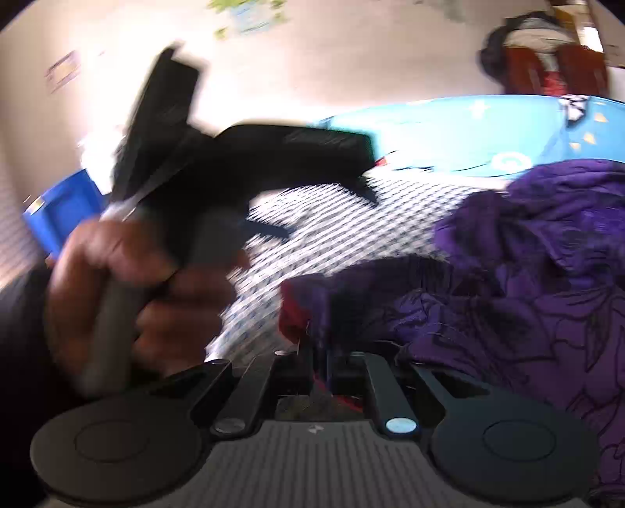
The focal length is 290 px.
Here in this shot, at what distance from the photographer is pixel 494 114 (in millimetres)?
414

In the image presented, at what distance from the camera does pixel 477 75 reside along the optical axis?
126.6 cm

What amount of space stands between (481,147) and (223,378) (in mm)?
588

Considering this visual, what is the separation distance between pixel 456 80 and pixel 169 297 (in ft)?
5.866

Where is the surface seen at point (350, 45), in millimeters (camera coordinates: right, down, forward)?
(164, -1021, 1024)

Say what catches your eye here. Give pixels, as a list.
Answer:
- purple garment (527, 281)
- blue box (62, 211)

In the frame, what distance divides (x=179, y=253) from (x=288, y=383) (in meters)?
0.087

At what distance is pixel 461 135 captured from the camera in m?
0.493

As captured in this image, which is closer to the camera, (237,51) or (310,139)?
(310,139)

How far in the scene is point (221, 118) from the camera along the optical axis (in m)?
1.004

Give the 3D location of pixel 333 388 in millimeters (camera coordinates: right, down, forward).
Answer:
(6, 38, 89)

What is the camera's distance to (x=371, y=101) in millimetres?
1171

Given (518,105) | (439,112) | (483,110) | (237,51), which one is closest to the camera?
(518,105)

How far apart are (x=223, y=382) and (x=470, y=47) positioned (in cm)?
202.1

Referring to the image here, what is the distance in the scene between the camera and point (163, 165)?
0.401 ft

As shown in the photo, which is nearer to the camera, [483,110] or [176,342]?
[176,342]

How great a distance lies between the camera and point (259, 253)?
0.463 m

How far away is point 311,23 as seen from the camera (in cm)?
92.9
